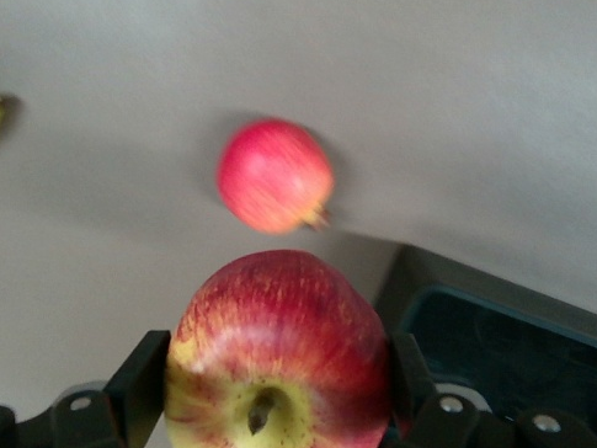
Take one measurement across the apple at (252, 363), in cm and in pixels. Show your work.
Physical size: about 6.4 cm
Edges: (166, 363), (388, 363)
Size in the image = 388 - 166 = 222 px
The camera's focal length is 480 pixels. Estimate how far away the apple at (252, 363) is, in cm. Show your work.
Distance = focal length * physical size / size in the image = 480 * 6.4 / 222 = 13.8 cm
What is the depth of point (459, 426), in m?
0.103
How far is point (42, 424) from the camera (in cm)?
11.1
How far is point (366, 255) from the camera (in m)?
0.386
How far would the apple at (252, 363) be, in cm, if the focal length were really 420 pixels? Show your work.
Distance = focal length * physical size / size in the image = 420 * 6.4 / 222 = 12.1 cm
